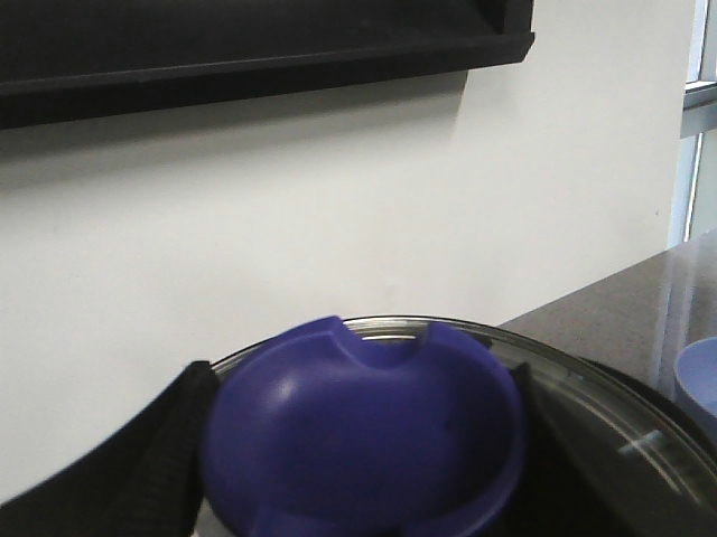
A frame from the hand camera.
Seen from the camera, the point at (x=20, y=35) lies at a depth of 0.28m.
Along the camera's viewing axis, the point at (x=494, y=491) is 0.08m out.
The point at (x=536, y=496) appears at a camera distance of 0.09m.
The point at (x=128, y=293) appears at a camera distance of 0.40m.
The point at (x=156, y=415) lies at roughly 0.09m from the camera.
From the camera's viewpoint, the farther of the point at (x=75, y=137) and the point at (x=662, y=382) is the point at (x=662, y=382).
